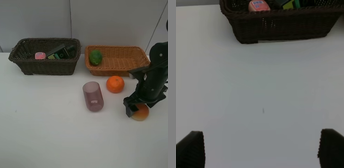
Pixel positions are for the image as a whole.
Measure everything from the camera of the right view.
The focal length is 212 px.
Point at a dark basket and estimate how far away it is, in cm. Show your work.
Position in the image: (281, 26)
Endpoints: (228, 21), (336, 21)
Apparent size = 336 - 228 = 108 px
True size ≈ 25.5 cm
Depth = focal length * true size / apparent size = 212 * 25.5 / 108 = 50.1 cm
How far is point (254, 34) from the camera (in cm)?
52.3
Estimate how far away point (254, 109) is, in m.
0.434
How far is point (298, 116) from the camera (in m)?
0.425
